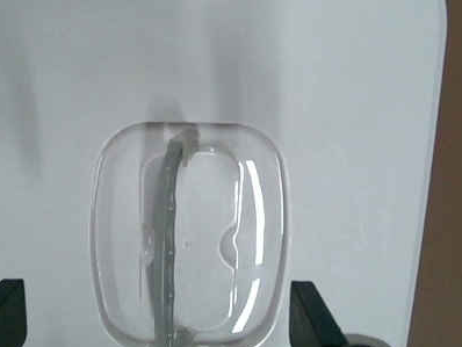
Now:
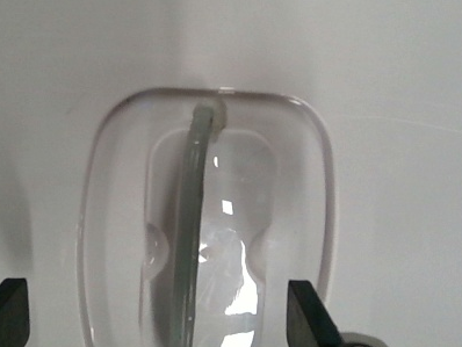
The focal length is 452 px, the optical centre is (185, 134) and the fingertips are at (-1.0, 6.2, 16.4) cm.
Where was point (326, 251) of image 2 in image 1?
[284, 242]
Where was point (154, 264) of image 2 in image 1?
[149, 254]
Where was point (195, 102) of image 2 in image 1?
[175, 132]
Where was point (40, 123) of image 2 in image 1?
[56, 152]
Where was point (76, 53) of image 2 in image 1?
[81, 99]
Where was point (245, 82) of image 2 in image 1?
[214, 116]
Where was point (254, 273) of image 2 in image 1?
[227, 259]
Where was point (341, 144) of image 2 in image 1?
[293, 161]
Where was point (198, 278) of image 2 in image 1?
[176, 266]
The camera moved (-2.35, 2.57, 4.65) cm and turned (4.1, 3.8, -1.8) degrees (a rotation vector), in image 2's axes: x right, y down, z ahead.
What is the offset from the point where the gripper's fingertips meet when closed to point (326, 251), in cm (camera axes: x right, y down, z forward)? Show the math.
In image 1: (284, 242)
Lens distortion: small
With the camera's turn undone = (284, 242) rotated by (-4.1, -3.8, 1.8) degrees = (251, 278)
Parallax in x = 251 − 326 = -75 px
Pixels from centre = 251 − 185 = 66 px
Depth = (focal length × move right − pixels from centre × move ahead) / parallax = (452 × (-2.35) − 66 × 4.65) / (-75) = (-1062.2 − 306.9) / (-75) = -1369.1 / (-75) = 18.3 cm
Right of the camera = (x − centre x) × depth / focal length = (326 − 185) × 18.3 / 452 = 5.7 cm
Down from the camera = (y − centre y) × depth / focal length = (251 − 134) × 18.3 / 452 = 4.7 cm
Offset = (right, down, depth) − fingertips = (5.7, 4.7, 18.3) − (-1.0, 6.2, 16.4) = (6.7, -1.5, 1.9) cm
Between the fingers? no
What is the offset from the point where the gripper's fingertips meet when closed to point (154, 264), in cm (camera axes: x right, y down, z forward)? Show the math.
In image 1: (149, 254)
Lens distortion: small
With the camera's turn undone = (149, 254) rotated by (-4.1, -3.8, 1.8) degrees = (113, 289)
Parallax in x = 113 − 154 = -41 px
Pixels from centre = 113 − 185 = -72 px
Depth = (focal length × move right − pixels from centre × move ahead) / parallax = (452 × (-2.35) − (-72) × 4.65) / (-41) = (-1062.2 − (-334.8)) / (-41) = -727.4 / (-41) = 17.7 cm
Right of the camera = (x − centre x) × depth / focal length = (154 − 185) × 17.7 / 452 = -1.2 cm
Down from the camera = (y − centre y) × depth / focal length = (264 − 134) × 17.7 / 452 = 5.1 cm
Offset = (right, down, depth) − fingertips = (-1.2, 5.1, 17.7) − (-1.0, 6.2, 16.4) = (-0.2, -1.1, 1.3) cm
Between the fingers? maybe
